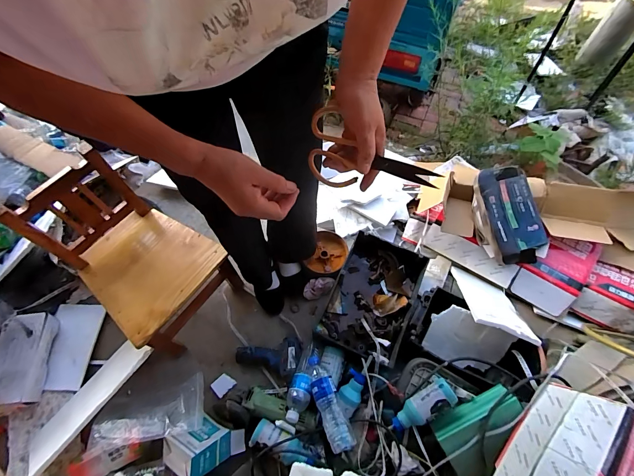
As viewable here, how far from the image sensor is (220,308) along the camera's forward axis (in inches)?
43.65

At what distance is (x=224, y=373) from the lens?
99.0 centimetres

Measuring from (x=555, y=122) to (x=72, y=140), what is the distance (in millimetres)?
2599

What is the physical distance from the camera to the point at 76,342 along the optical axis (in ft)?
3.32

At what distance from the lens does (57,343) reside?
999 millimetres

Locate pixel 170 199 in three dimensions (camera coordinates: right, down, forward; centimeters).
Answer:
(-58.0, -15.2, 128.1)

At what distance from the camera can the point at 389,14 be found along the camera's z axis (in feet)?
1.21

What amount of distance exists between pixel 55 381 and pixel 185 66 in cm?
111.5

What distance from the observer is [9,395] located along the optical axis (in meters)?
0.88

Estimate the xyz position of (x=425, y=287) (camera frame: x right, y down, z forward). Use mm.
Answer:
(375, 171, 1116)

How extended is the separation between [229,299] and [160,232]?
0.992 feet

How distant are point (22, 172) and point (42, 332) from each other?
26.00 inches

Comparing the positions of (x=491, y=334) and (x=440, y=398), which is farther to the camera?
(x=491, y=334)

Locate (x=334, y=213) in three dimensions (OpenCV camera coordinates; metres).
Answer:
(0.066, -0.093, 1.255)

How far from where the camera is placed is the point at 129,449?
0.82 meters

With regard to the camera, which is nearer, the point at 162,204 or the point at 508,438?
the point at 508,438

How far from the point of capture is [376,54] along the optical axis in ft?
1.29

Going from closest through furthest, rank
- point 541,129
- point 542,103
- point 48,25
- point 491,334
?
1. point 48,25
2. point 491,334
3. point 541,129
4. point 542,103

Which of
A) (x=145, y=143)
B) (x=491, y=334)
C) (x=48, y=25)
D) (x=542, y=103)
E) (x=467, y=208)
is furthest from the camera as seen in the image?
(x=542, y=103)

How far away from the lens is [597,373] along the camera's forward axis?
0.93 meters

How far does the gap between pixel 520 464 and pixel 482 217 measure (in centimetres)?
67.2

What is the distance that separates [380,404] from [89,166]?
37.48 inches

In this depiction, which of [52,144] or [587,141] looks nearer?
[52,144]
